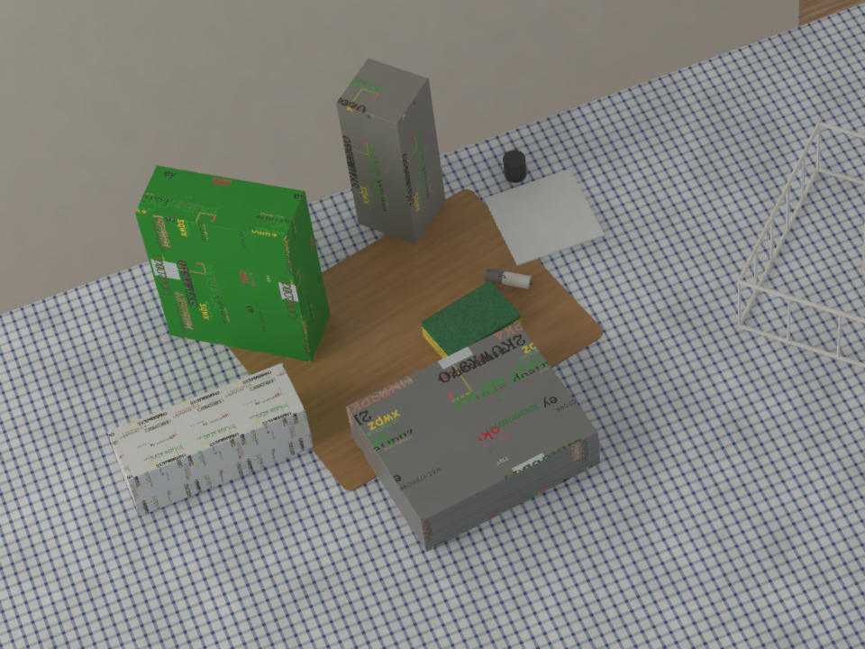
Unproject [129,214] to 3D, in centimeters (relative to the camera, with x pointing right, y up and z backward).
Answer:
(-38.6, 13.9, -339.6)

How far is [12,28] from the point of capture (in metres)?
3.08

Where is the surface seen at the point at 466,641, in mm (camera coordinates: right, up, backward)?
(33, -310, -2611)

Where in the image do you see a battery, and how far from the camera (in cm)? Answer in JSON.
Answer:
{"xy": [508, 278], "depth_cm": 285.5}

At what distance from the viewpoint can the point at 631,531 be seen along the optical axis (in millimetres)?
2669

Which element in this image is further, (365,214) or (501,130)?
(501,130)

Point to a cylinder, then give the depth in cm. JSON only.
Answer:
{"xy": [514, 166], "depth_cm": 293.2}

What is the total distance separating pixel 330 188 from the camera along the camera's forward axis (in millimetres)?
3504

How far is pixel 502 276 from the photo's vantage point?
112.49 inches

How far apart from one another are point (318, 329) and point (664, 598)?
0.48m

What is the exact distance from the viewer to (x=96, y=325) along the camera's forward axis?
288.9cm

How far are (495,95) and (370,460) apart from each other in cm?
89.0

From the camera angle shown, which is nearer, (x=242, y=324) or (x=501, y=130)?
(x=242, y=324)

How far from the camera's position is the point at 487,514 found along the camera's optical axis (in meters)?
2.68

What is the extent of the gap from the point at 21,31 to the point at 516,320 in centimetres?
71.5

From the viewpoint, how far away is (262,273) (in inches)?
107.15

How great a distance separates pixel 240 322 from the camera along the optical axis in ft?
9.21

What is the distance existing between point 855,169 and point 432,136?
1.539 ft
